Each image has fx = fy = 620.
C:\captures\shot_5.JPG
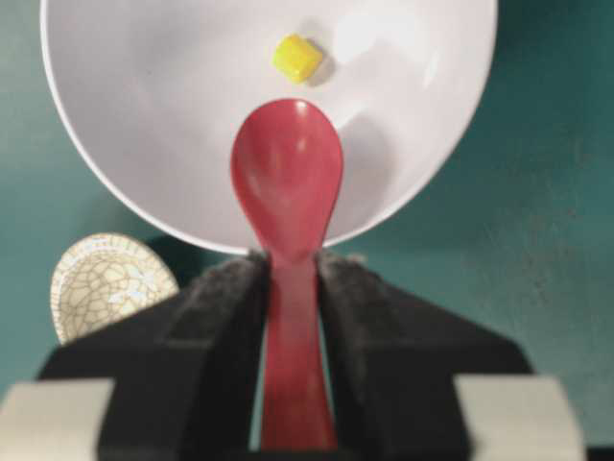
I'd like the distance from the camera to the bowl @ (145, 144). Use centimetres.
24 centimeters from the camera.

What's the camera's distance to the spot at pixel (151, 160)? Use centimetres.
The depth is 24 centimeters.

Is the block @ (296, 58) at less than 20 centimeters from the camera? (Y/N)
N

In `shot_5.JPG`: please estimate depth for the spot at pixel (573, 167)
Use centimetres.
About 26 centimeters.

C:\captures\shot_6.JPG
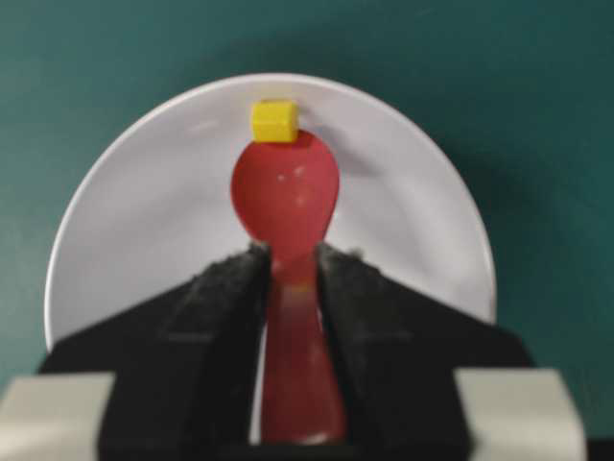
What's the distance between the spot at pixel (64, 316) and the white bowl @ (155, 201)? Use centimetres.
About 6 centimeters apart.

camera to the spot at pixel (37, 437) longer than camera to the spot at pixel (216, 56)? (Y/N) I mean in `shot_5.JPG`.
N

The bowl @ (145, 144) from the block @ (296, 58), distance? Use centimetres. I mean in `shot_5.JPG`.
roughly 7 centimeters

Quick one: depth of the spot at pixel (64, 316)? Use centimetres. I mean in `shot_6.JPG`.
The spot at pixel (64, 316) sits about 23 centimeters away.

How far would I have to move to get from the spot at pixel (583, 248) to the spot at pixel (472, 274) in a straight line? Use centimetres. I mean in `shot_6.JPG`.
Roughly 8 centimeters.

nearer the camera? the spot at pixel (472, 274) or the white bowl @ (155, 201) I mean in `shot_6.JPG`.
The spot at pixel (472, 274) is in front.

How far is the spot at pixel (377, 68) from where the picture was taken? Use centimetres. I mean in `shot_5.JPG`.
25 centimeters, roughly.

